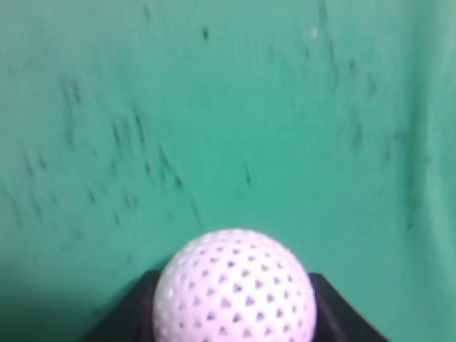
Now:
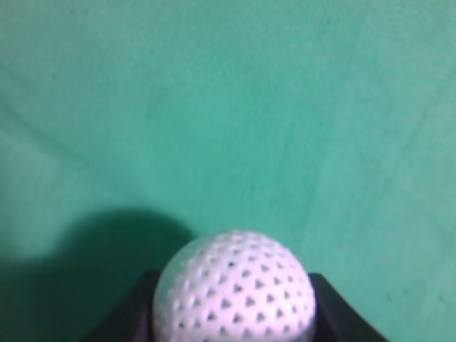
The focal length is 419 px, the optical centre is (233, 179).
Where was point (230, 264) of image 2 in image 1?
moved
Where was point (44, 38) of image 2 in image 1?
out of view
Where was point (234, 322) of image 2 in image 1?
moved
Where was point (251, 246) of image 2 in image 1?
moved
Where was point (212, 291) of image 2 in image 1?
moved
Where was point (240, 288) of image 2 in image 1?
moved
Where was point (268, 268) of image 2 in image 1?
moved
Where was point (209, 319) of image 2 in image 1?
moved
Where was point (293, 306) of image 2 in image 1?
moved
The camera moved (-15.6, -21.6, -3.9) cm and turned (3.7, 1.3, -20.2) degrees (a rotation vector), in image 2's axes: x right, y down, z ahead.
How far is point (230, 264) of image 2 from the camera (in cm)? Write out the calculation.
In image 1: it moved, so can't triangulate
Depth ≈ 9.8 cm
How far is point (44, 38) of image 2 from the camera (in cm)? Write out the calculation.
In image 1: out of view, so can't triangulate
Depth ≈ 14.8 cm
